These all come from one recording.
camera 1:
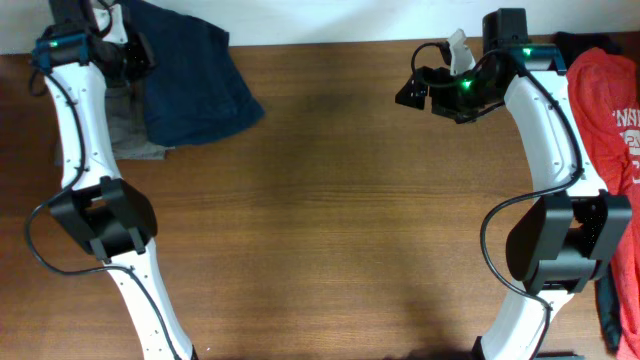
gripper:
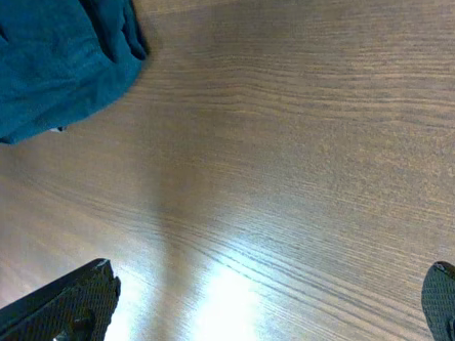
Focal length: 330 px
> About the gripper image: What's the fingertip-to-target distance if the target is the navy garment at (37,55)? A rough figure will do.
45 centimeters
